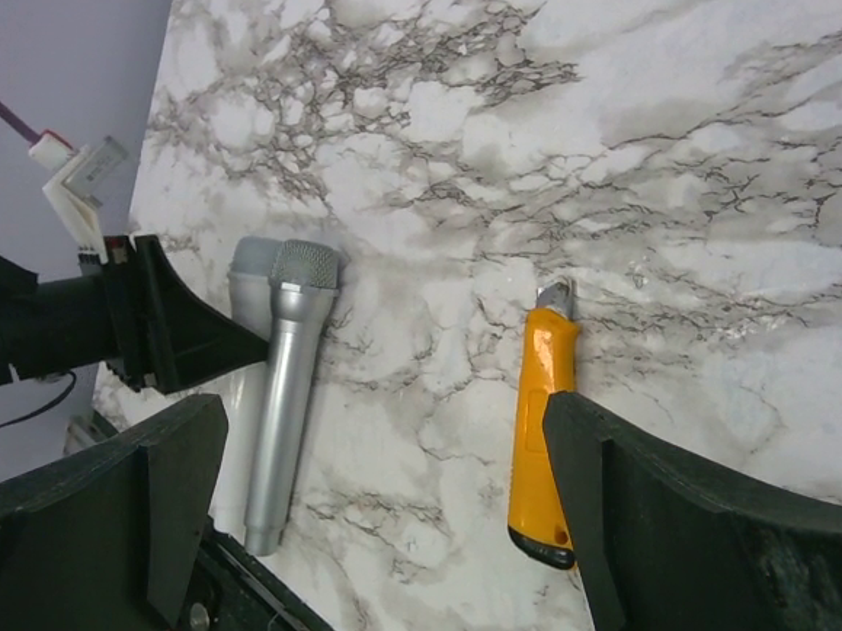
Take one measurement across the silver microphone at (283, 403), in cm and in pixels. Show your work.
Physical size ~ 23.2 cm
Endpoints: (258, 555), (310, 242)
Apparent size = sqrt((310 - 258)**2 + (555 - 242)**2) = 317 px
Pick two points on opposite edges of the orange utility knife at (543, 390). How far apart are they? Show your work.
Physical size ~ 13.7 cm
Endpoints: (540, 560), (545, 288)
Apparent size = sqrt((545 - 540)**2 + (560 - 288)**2) = 272 px
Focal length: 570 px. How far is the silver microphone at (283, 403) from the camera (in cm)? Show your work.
Distance = focal length * physical size / apparent size = 570 * 23.2 / 317 = 41.7 cm
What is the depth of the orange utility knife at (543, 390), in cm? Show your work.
Distance = focal length * physical size / apparent size = 570 * 13.7 / 272 = 28.7 cm
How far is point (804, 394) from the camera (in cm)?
23.0
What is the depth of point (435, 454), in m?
0.35
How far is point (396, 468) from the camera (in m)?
0.37
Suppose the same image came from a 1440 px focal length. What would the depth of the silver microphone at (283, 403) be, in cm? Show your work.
Distance = focal length * physical size / apparent size = 1440 * 23.2 / 317 = 105.4 cm
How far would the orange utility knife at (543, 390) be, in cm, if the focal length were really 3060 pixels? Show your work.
Distance = focal length * physical size / apparent size = 3060 * 13.7 / 272 = 154.1 cm
